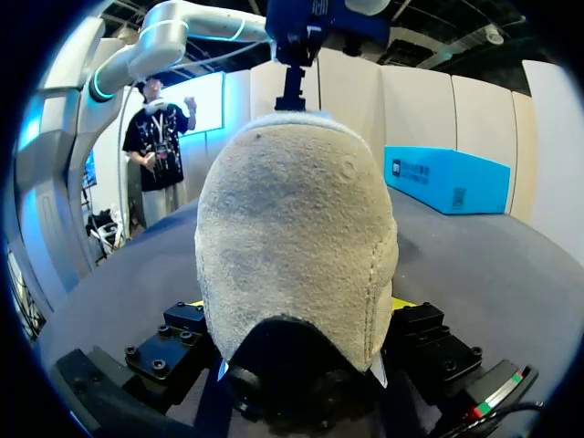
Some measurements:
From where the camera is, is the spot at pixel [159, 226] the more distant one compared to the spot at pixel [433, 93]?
no
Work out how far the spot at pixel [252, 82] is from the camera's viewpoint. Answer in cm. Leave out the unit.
156
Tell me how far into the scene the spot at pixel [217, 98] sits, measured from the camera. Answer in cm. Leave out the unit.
148
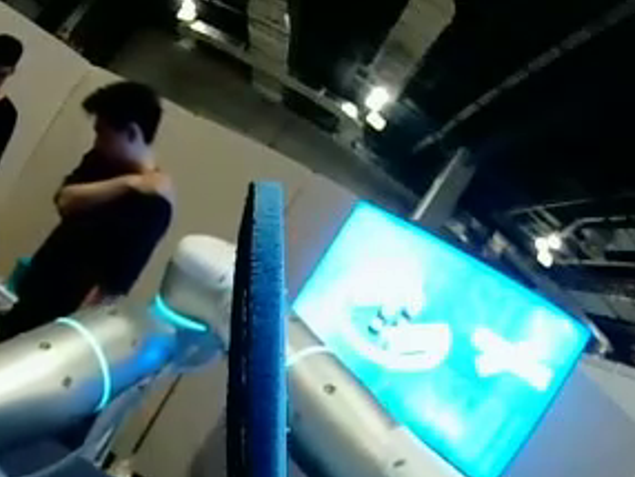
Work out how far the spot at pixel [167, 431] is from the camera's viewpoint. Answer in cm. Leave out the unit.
208
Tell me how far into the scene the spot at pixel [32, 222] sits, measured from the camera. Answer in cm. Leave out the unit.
235
